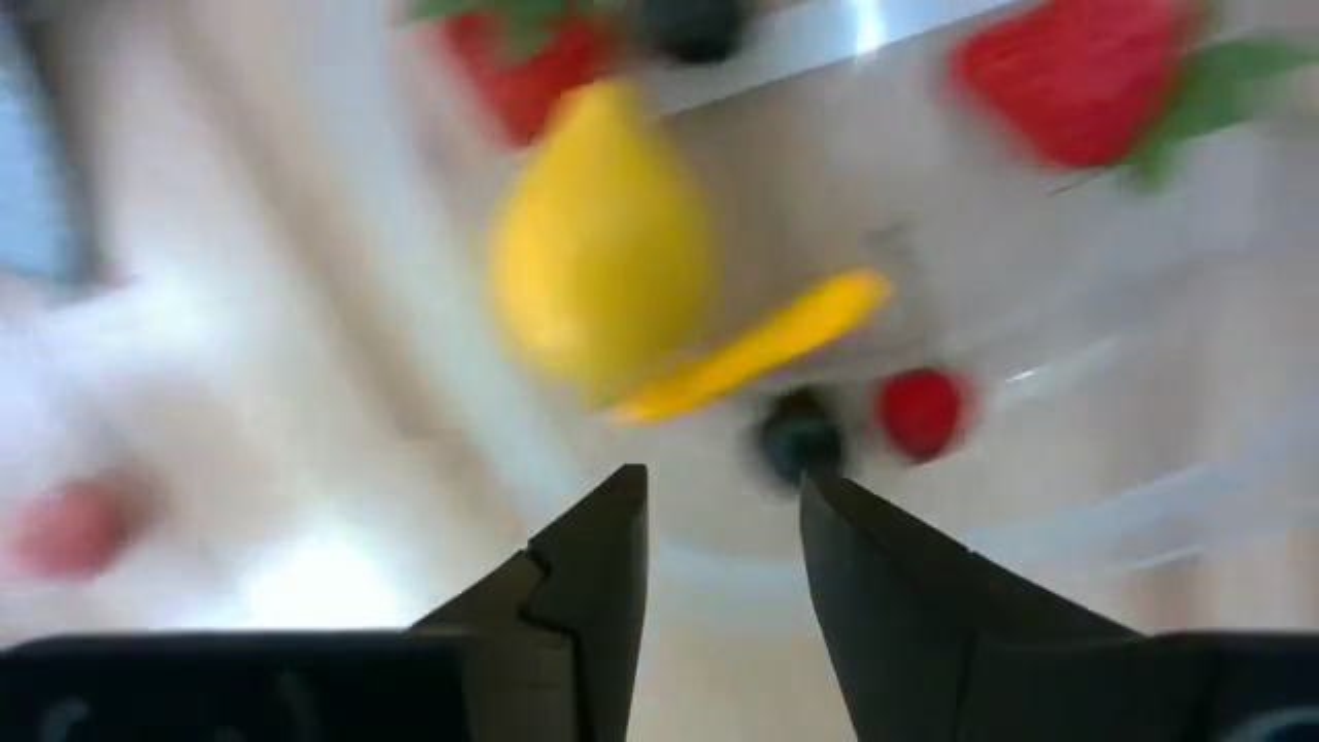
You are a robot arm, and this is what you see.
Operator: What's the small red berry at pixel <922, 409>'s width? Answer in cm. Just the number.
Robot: 2.5
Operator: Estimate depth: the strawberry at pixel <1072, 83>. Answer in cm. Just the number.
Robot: 13.5
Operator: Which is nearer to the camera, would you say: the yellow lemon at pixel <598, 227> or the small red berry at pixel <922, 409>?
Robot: yellow lemon
